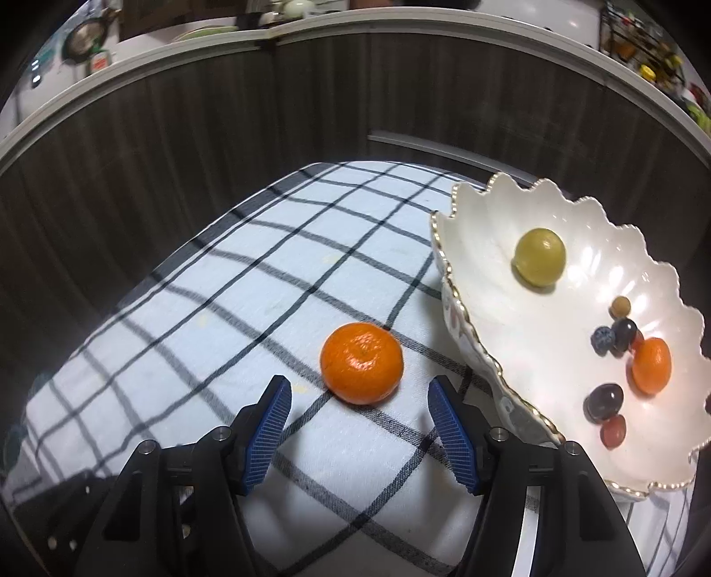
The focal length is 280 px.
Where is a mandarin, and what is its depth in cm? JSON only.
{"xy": [361, 357], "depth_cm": 13.3}
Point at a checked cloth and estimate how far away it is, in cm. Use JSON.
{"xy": [359, 492], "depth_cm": 11.6}
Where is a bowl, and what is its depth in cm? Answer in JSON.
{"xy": [527, 339], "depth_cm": 16.8}
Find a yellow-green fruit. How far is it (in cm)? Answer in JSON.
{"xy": [539, 259], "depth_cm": 17.9}
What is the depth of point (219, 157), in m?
0.68
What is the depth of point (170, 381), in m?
0.15
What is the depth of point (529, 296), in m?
0.19
